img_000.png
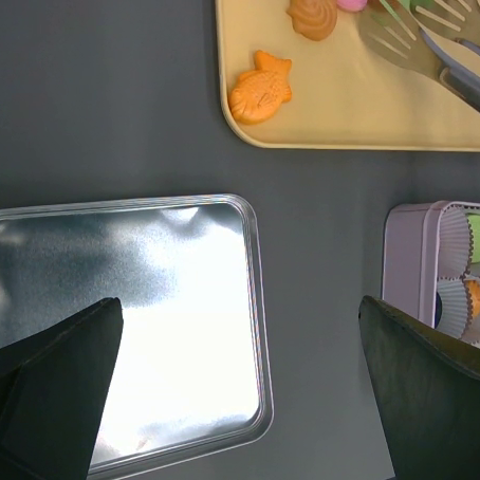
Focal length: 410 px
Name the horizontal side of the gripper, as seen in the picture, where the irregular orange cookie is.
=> right
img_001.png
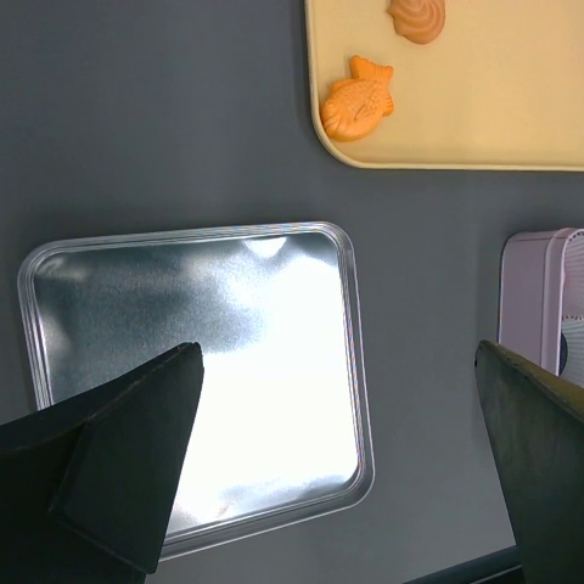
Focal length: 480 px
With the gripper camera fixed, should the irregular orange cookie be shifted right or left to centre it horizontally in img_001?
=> left
